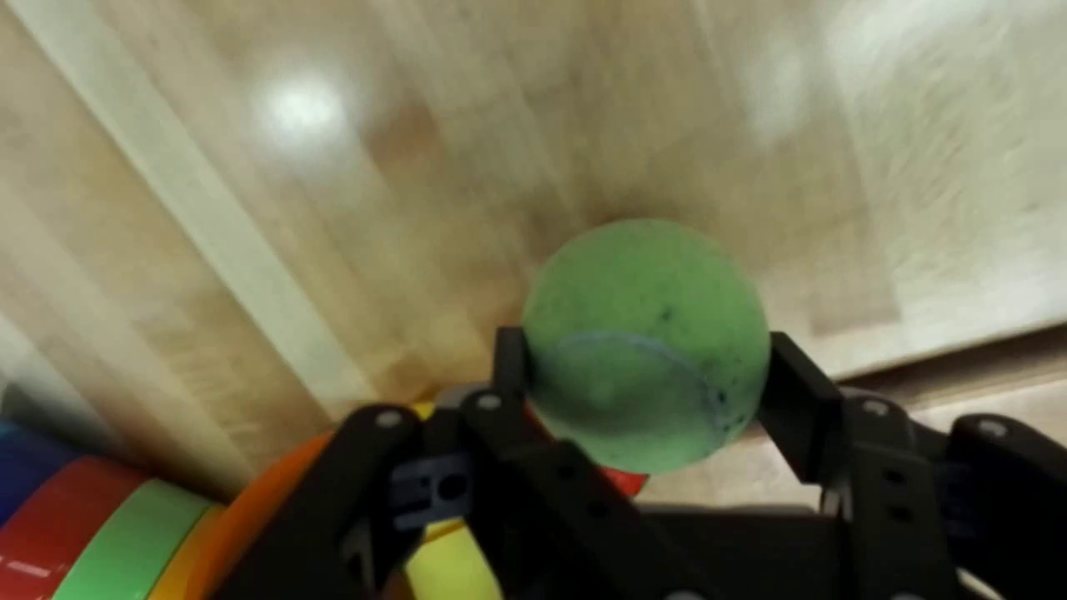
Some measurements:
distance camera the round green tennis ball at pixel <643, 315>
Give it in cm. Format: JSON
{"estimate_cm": 13.0}
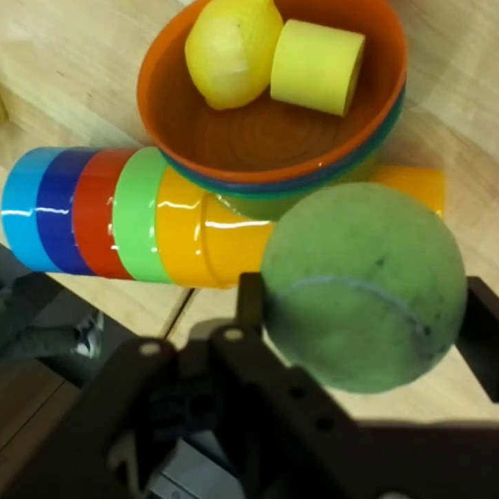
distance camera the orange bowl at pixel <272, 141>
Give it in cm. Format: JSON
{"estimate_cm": 23.4}
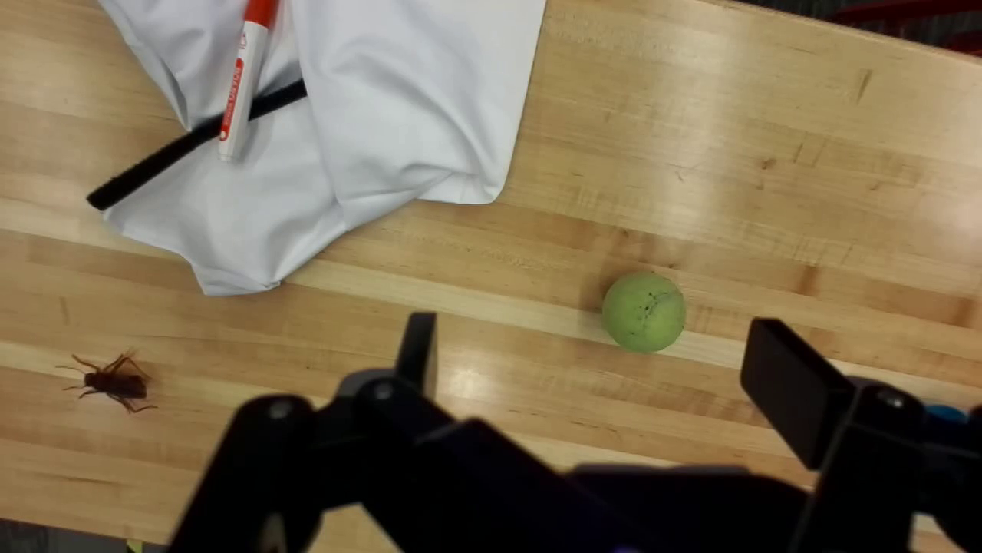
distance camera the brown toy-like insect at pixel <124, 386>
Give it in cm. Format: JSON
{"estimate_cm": 48.9}
